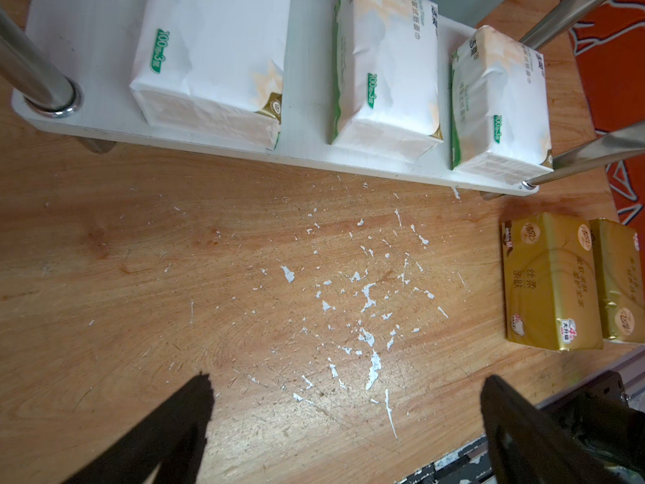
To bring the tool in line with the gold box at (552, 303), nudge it right.
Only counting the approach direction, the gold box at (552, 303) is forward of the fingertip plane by 0.190 m.
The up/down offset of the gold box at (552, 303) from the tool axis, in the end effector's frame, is 0.126 m down.
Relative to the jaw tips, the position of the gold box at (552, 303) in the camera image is higher.
